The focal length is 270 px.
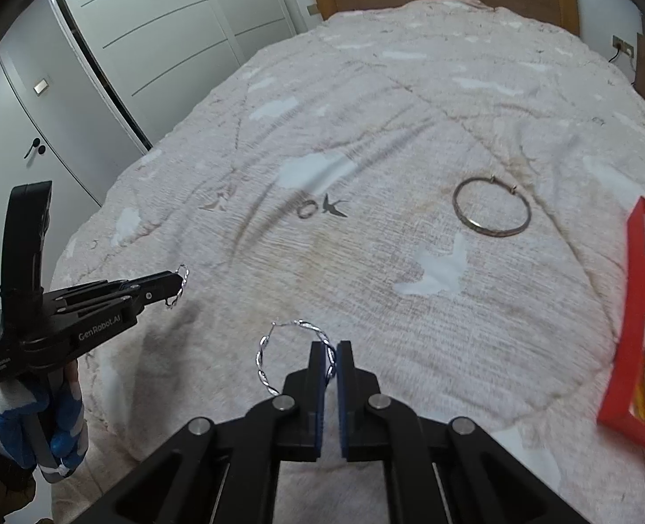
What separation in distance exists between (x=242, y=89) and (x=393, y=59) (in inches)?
16.68

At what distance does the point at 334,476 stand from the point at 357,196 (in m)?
0.216

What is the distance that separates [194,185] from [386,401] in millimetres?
369

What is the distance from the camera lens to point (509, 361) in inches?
4.96

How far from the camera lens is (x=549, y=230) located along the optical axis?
0.159 meters

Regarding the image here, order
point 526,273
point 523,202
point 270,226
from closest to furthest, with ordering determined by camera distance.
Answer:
point 526,273
point 523,202
point 270,226

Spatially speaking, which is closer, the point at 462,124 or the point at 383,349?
the point at 383,349

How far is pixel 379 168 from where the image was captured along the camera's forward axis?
24.9 centimetres

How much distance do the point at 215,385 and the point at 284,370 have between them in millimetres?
61

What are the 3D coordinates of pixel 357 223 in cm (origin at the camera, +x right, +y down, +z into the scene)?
(2.8, -3.1, 21.7)

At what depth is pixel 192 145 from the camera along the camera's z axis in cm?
46.3

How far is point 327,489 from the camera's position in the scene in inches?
4.57

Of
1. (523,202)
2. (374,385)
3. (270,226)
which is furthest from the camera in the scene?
(270,226)

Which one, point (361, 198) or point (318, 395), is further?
point (361, 198)

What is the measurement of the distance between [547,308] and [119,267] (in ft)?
1.611

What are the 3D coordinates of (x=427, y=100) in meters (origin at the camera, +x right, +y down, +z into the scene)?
(0.146, -0.232, 0.315)

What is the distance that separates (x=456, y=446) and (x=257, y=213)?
25.1cm

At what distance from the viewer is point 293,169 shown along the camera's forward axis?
0.289 metres

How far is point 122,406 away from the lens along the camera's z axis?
0.638ft

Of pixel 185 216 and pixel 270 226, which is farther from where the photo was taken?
pixel 185 216

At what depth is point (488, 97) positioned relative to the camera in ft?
0.956

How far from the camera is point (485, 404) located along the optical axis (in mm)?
118

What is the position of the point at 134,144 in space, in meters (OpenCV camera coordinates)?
(-0.787, -0.503, 0.858)
